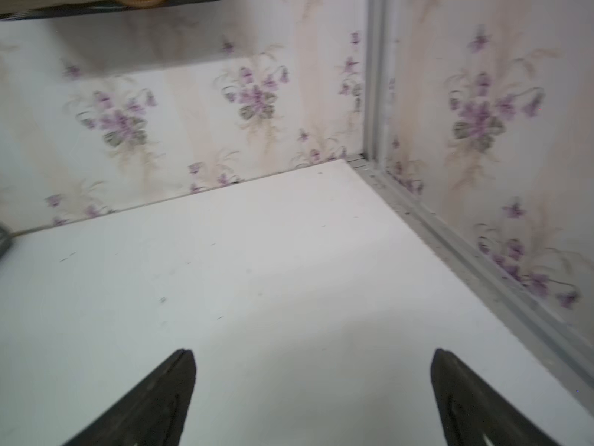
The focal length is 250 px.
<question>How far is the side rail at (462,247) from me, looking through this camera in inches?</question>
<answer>Approx. 13.6 in.</answer>
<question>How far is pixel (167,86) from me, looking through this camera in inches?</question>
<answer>Approx. 16.1 in.</answer>
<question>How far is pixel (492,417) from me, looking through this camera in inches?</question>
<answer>Approx. 2.5 in.</answer>
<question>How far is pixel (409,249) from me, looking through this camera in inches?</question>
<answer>Approx. 11.2 in.</answer>
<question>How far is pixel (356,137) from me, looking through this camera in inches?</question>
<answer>Approx. 20.9 in.</answer>
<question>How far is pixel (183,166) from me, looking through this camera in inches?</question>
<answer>Approx. 18.6 in.</answer>
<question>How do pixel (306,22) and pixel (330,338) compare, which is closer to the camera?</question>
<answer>Pixel (330,338).</answer>
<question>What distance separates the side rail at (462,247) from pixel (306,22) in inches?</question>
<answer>Approx. 16.2 in.</answer>
